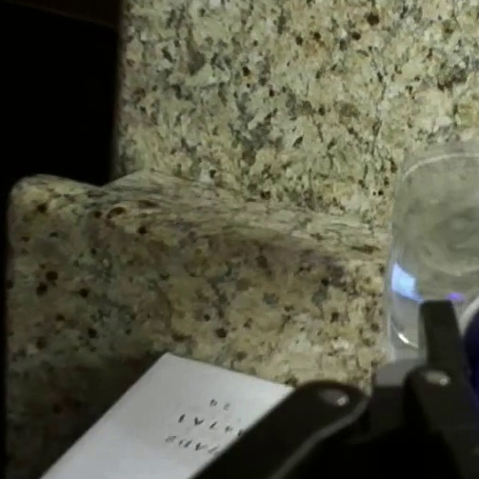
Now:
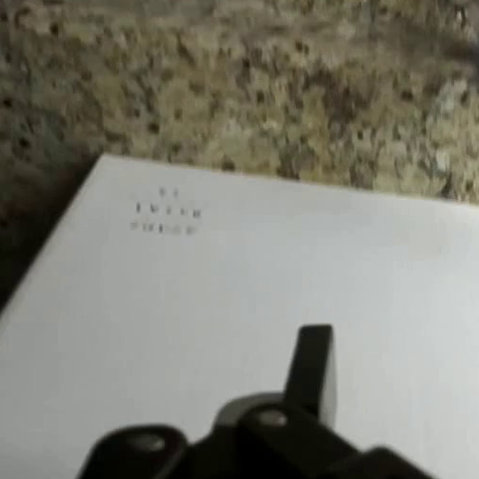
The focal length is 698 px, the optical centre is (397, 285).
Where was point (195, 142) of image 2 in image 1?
[261, 352]
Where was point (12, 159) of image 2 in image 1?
[77, 347]
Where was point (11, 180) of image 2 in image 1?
[72, 367]
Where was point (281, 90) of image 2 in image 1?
[357, 312]
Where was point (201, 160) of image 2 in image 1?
[264, 371]
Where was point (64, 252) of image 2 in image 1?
[82, 465]
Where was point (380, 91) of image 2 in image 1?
hidden
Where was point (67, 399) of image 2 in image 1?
out of view
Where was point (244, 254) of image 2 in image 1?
out of view
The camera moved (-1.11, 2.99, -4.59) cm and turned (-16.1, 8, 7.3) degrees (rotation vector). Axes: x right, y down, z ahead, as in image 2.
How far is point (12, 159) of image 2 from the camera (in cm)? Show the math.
Same point in image 1: (77, 347)
Lens distortion: small
Without the rotation = (77, 347) rotated by (16.1, -8, -7.3) degrees = (-54, 197)
Parallax in x = -54 - 12 = -66 px
Pixels from centre = -54 - 397 = -451 px
Depth = (focal length * move right - pixels from centre * move ahead) / parallax = (698 * (-1.11) - (-451) * (-4.59)) / (-66) = (-774.78 - 2070.09) / (-66) = -2844.87 / (-66) = 43.1 cm
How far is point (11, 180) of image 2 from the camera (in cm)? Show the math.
Same point in image 1: (72, 367)
Lens distortion: small
Without the rotation = (72, 367) rotated by (16.1, -8, -7.3) degrees = (-53, 219)
Parallax in x = -53 - 11 = -64 px
Pixels from centre = -53 - 397 = -450 px
Depth = (focal length * move right - pixels from centre * move ahead) / parallax = (698 * (-1.11) - (-450) * (-4.59)) / (-64) = (-774.78 - 2065.5) / (-64) = -2840.28 / (-64) = 44.4 cm
